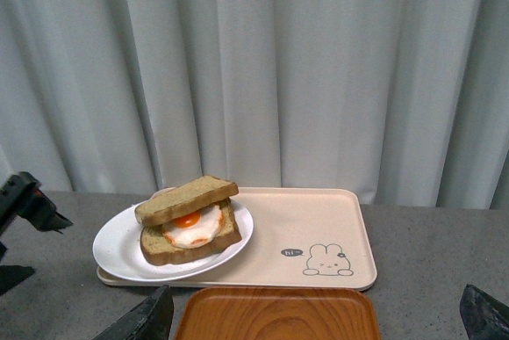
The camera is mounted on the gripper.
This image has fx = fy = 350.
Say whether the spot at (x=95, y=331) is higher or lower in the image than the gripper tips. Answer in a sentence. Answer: In the image, the spot at (x=95, y=331) appears lower than the gripper tips.
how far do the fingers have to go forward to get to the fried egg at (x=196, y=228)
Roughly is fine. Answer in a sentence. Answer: The approach-axis offset between the TCP and the fried egg at (x=196, y=228) is 14 inches.
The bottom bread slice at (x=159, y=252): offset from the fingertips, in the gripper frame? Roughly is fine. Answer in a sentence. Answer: In the end effector's frame, the offset from the fingertips to the bottom bread slice at (x=159, y=252) is 7 inches to the left, 8 inches down and 12 inches forward.
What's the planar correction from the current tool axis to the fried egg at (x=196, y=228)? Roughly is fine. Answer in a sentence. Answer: The alignment correction needed for the fried egg at (x=196, y=228) in the gripper's frame is 5 inches to the left and 8 inches down.
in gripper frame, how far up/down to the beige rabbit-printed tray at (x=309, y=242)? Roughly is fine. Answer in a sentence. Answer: In gripper coordinates, the vertical correction needed to align with the beige rabbit-printed tray at (x=309, y=242) is 9 inches down.
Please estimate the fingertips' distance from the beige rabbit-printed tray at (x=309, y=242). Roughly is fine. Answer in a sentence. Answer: Measured at the fingertips, my distance to the beige rabbit-printed tray at (x=309, y=242) is 17 inches.
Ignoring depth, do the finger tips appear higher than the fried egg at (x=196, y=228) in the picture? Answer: No.
